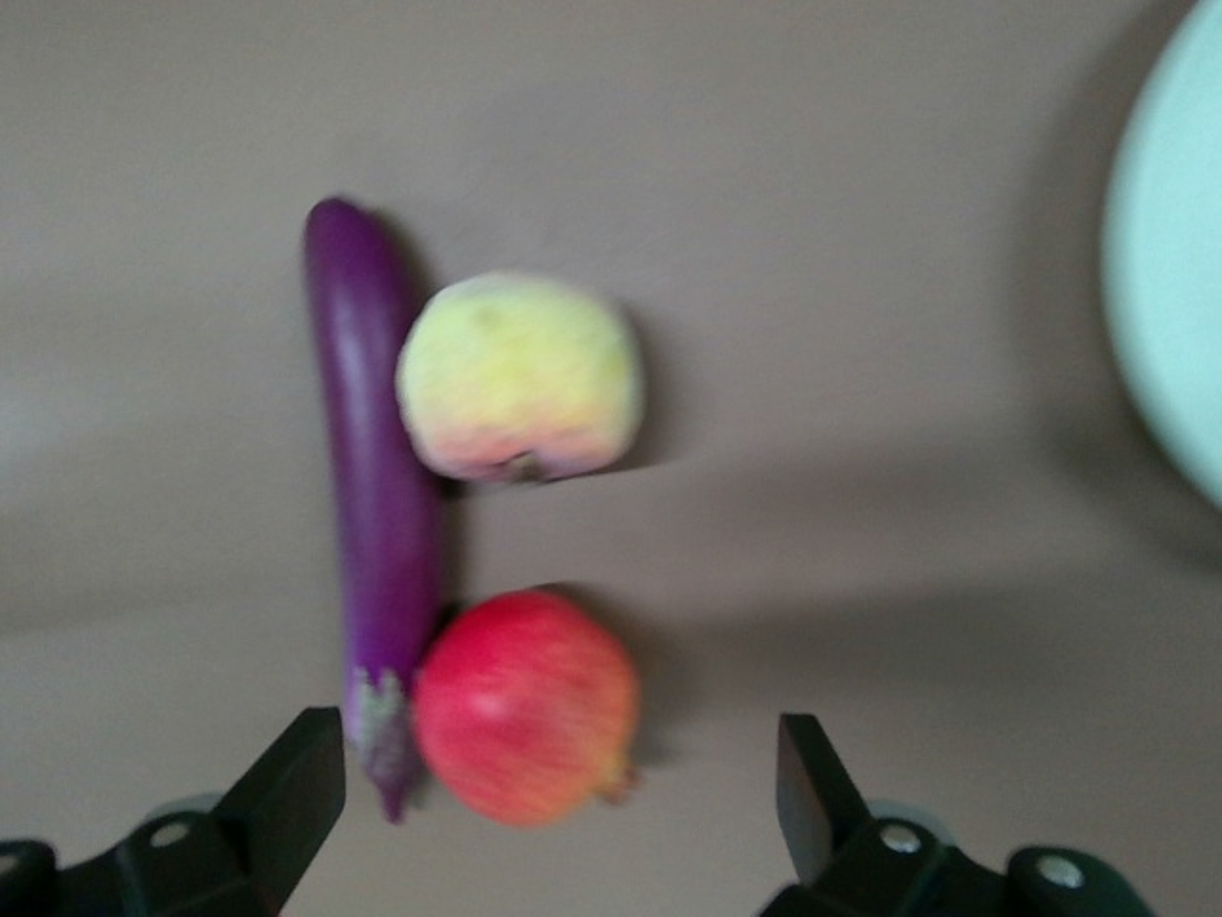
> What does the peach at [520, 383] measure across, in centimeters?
8 centimeters
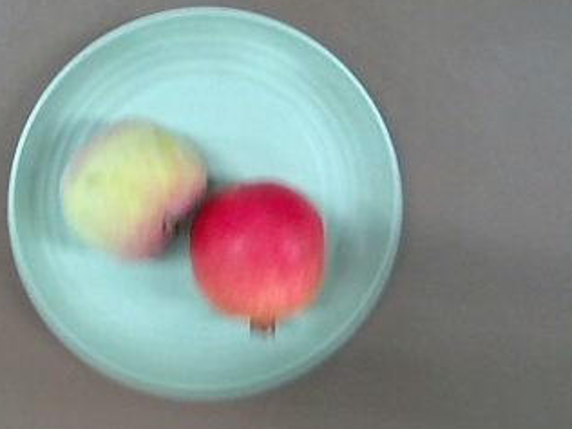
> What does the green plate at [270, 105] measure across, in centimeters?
23 centimeters
